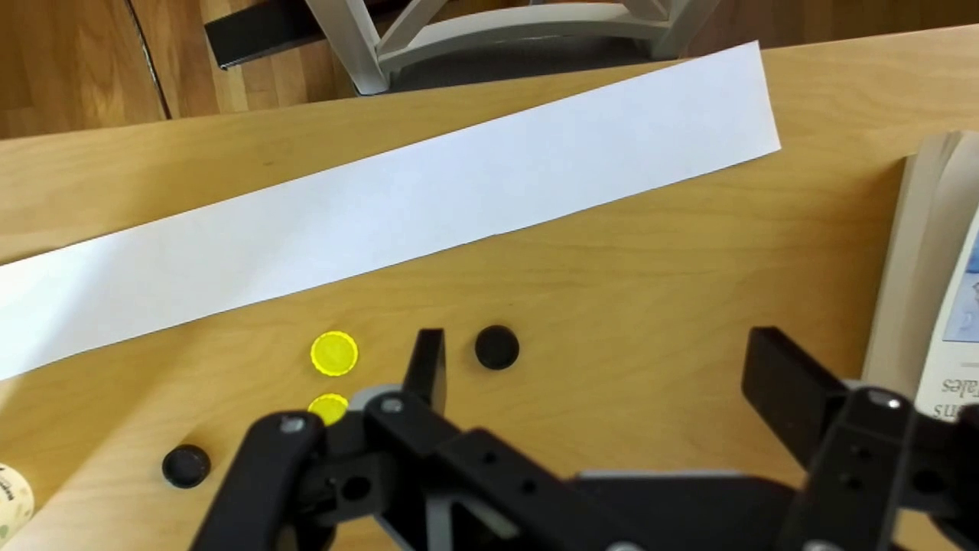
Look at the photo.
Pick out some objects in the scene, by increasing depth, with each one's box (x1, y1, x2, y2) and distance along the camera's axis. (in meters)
- book: [862, 132, 979, 414]; 0.343 m
- white paper strip: [0, 44, 779, 378]; 0.380 m
- white round container: [0, 464, 34, 547]; 0.397 m
- black bottle cap: [475, 325, 519, 370]; 0.398 m
- yellow bottle cap: [311, 331, 359, 377]; 0.399 m
- black bottle cap: [161, 444, 211, 489]; 0.409 m
- white chair: [306, 0, 719, 95]; 0.571 m

